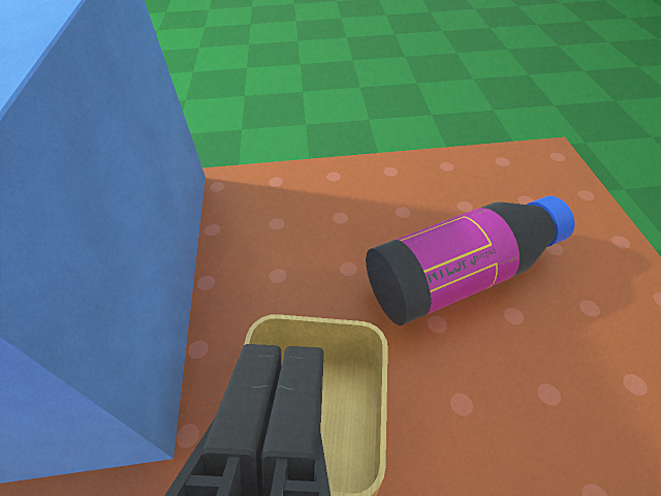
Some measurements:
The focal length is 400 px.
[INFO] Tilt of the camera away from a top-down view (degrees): 40
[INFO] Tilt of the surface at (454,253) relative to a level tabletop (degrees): 23
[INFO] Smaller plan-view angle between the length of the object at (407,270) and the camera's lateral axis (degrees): 24
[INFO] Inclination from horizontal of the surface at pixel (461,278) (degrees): 58
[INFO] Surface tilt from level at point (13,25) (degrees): 0
